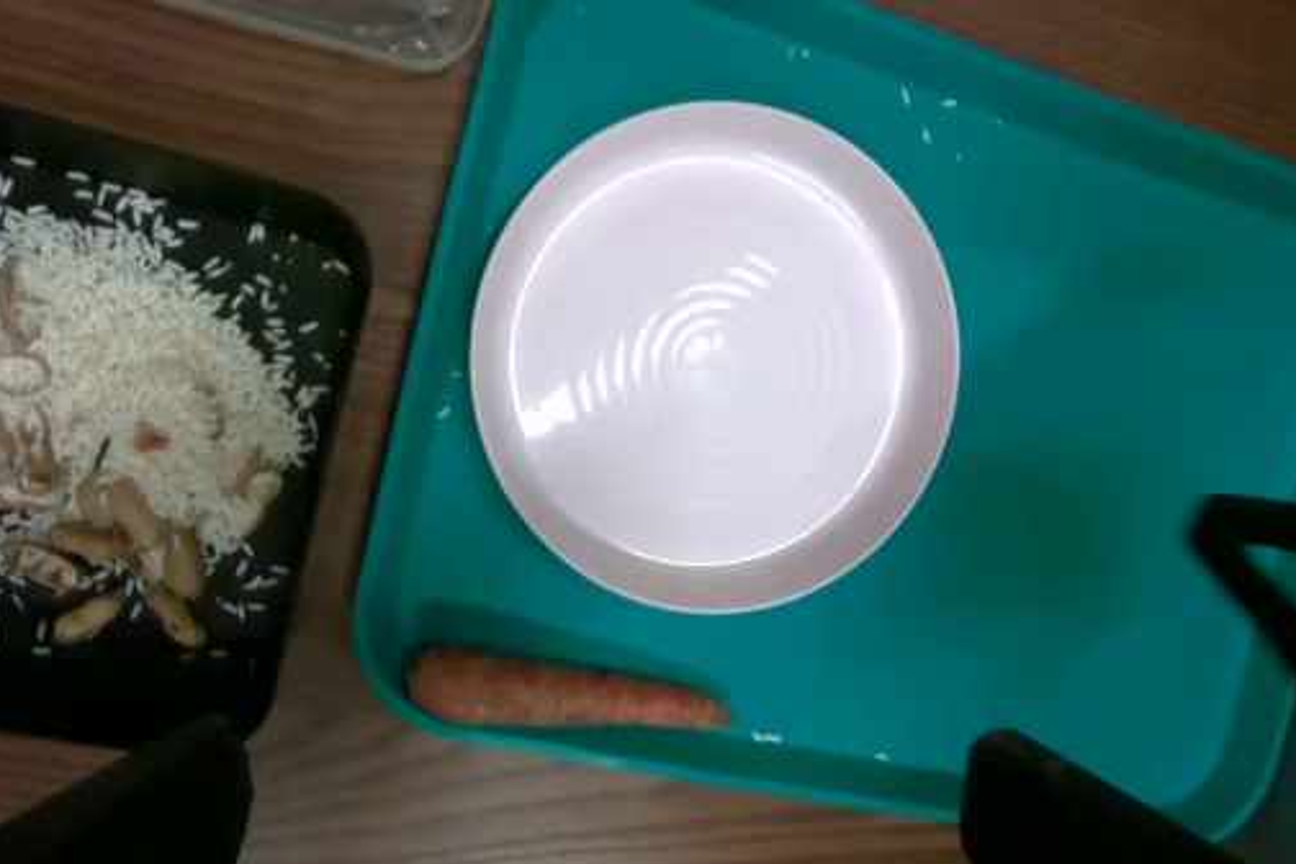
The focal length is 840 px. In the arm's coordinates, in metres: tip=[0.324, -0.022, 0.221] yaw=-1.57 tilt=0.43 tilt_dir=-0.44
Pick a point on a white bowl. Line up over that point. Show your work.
White bowl: at (718, 343)
Spot straight below the gripper: (493, 511)
Gap right in the picture: about 0.086 m
Gap up in the picture: about 0.065 m
Picture right, in the arm's axes = (cos(yaw), sin(yaw)) = (cos(-1.57), sin(-1.57)) = (0.001, -1.000)
Picture up, in the arm's axes = (-sin(yaw), cos(yaw)) = (1.000, 0.001)
Move = gap right * picture right + gap up * picture up = 0.086 * (0.001, -1.000) + 0.065 * (1.000, 0.001) = (0.065, -0.086) m
Target = tip + move = (0.324, -0.022) + (0.065, -0.086) = (0.389, -0.108) m
Distance to move = sqrt(0.065^2 + (-0.086)^2) = 0.108 m
Already lined up (within 0.02 m)? 0.108 >= 0.02, so no
